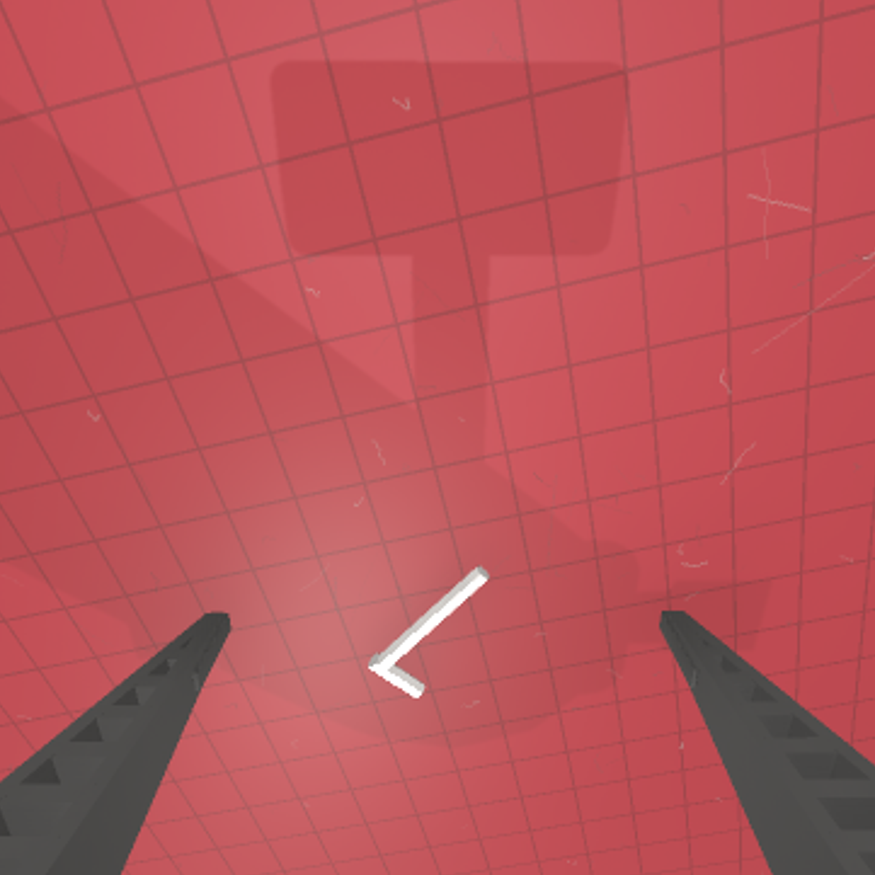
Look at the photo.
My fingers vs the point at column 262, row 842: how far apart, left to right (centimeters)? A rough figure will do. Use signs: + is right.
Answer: -6
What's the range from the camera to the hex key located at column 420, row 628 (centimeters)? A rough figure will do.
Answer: 15
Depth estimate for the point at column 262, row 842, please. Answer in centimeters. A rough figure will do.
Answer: 19
